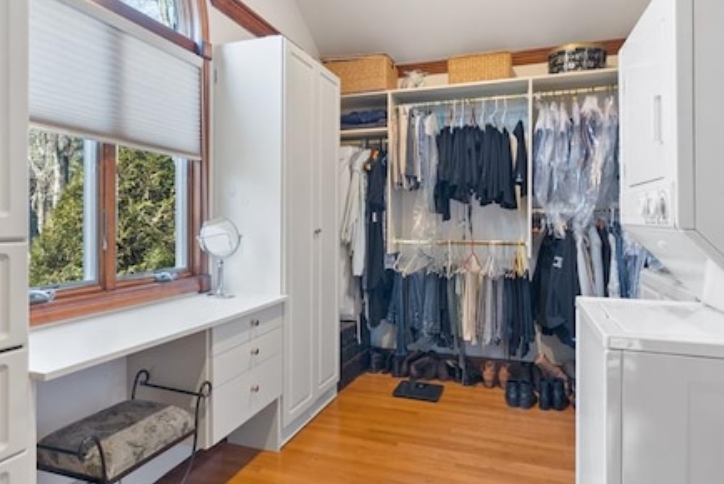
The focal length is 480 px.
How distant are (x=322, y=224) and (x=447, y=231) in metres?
1.27

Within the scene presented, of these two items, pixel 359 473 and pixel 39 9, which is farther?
pixel 359 473

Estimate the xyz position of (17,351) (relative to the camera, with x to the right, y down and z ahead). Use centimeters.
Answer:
(-83, 26, 110)

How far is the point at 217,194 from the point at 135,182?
1.47ft

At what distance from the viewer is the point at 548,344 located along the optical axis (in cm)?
371

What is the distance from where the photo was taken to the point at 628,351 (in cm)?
126

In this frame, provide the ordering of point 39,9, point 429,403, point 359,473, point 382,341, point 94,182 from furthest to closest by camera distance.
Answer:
point 382,341 > point 429,403 > point 359,473 > point 94,182 > point 39,9

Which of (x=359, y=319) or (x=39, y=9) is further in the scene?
(x=359, y=319)

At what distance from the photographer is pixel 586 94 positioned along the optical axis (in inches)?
137

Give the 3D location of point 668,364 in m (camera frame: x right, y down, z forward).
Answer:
(0.72, 0.29, 1.24)

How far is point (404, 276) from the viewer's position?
12.0 ft

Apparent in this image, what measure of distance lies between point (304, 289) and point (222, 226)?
0.63 metres

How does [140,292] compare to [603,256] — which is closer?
[140,292]

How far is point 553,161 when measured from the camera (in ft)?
10.8

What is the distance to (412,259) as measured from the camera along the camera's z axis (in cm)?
376

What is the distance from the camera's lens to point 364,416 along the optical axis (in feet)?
9.68

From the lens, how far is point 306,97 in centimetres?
264

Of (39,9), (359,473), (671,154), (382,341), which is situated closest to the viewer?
(671,154)

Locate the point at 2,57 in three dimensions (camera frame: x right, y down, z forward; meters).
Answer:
(-0.82, -0.42, 1.02)

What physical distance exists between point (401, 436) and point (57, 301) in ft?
6.10

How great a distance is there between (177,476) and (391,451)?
3.43 feet

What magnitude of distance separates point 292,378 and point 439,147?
1.91 meters

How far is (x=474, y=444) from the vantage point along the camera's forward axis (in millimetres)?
2649
